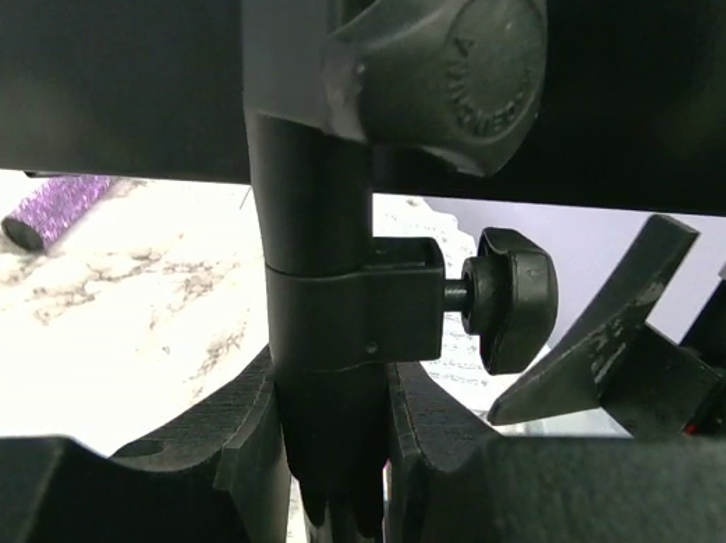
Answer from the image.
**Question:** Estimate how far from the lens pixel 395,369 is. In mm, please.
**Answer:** 113

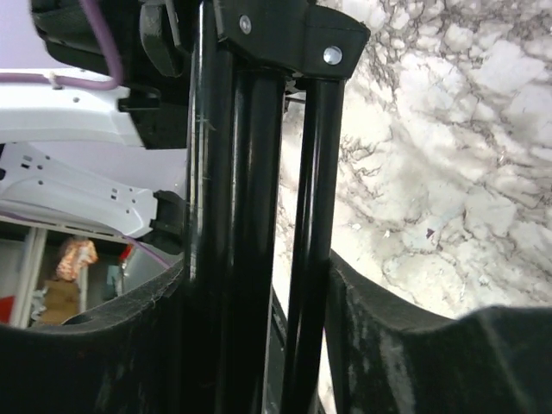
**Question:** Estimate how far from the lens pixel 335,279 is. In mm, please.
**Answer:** 105

